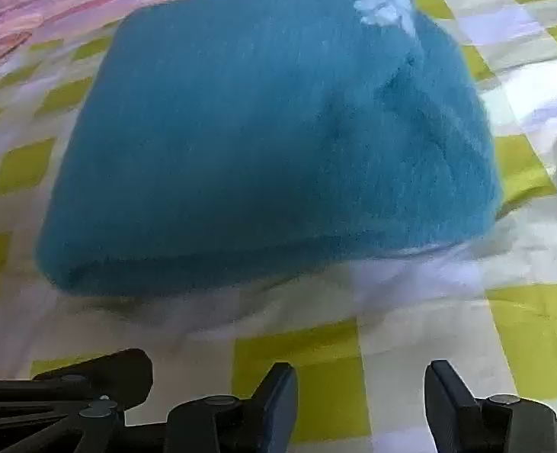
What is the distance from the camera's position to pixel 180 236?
23.8 centimetres

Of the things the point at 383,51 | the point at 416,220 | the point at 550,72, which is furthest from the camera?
the point at 550,72

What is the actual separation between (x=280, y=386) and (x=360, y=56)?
202 mm

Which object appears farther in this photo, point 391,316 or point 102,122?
point 102,122

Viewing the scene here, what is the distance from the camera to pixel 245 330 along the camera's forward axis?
0.245 m

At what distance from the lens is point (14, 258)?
0.335 meters

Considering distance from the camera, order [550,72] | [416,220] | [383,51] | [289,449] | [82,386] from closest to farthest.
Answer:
1. [82,386]
2. [289,449]
3. [416,220]
4. [383,51]
5. [550,72]

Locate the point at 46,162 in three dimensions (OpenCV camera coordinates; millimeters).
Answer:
(-178, -48, 408)

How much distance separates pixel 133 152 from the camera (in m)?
0.268

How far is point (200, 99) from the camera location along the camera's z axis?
282mm

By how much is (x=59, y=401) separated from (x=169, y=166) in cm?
15.6

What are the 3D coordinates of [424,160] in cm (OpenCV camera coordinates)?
(5.7, -2.6, 21.6)

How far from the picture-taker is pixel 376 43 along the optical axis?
27.1 cm

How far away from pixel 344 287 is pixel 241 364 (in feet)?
0.186

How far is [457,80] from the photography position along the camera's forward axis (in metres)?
0.258

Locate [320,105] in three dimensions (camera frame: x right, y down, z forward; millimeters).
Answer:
(19, -57, 264)

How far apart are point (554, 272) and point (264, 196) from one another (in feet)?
0.414

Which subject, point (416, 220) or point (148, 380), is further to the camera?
point (416, 220)

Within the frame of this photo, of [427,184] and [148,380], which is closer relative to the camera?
[148,380]

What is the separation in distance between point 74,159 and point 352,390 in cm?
18.0

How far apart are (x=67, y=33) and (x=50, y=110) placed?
0.290 meters

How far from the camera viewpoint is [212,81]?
11.33 inches

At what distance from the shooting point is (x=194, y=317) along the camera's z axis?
0.843ft
